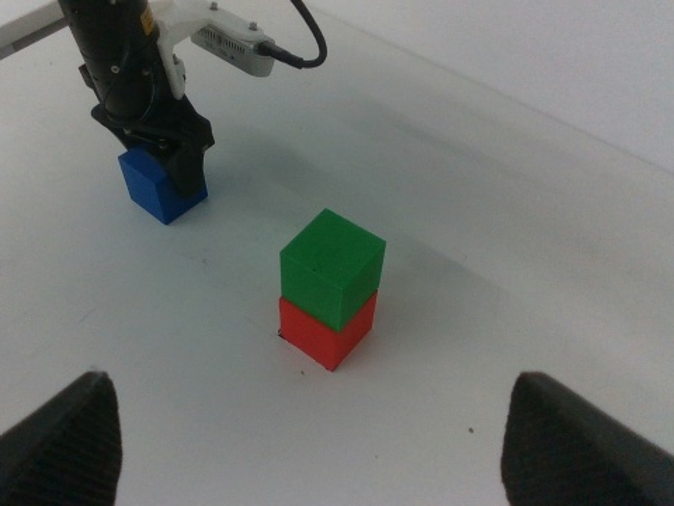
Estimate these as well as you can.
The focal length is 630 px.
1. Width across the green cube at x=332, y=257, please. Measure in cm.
6.5 cm
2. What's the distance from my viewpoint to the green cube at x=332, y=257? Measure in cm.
39.9 cm
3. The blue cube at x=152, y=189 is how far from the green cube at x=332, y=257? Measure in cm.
19.8 cm
